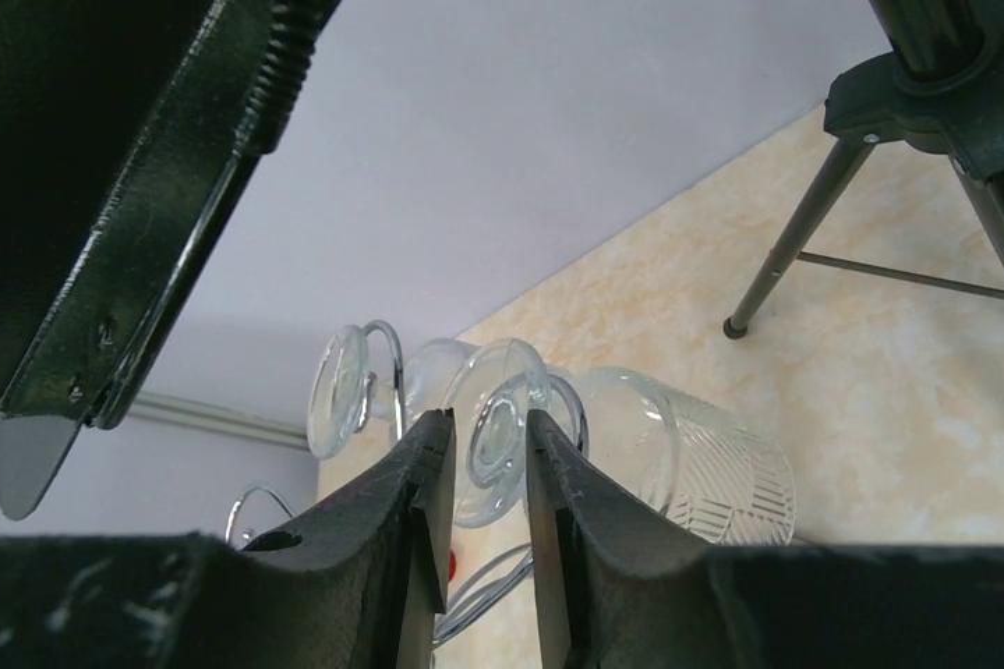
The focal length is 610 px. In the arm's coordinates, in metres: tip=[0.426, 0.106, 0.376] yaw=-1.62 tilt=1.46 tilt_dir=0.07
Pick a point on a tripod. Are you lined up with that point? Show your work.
Tripod: at (947, 96)
Where the gripper would land if it went straight down: (486, 421)
Error right in the picture ≈ 0.111 m
Error up in the picture ≈ 0.093 m
Picture right, in the arm's axes = (cos(yaw), sin(yaw)) = (cos(-1.62), sin(-1.62)) = (-0.049, -0.999)
Picture up, in the arm's axes = (-sin(yaw), cos(yaw)) = (0.999, -0.049)
Move = error right * picture right + error up * picture up = 0.111 * (-0.049, -0.999) + 0.093 * (0.999, -0.049) = (0.087, -0.115) m
Target = tip + move = (0.426, 0.106) + (0.087, -0.115) = (0.513, -0.009) m
Distance to move = sqrt(0.087^2 + (-0.115)^2) = 0.144 m
Lined up (within 0.02 m)? 0.144 >= 0.02, so no
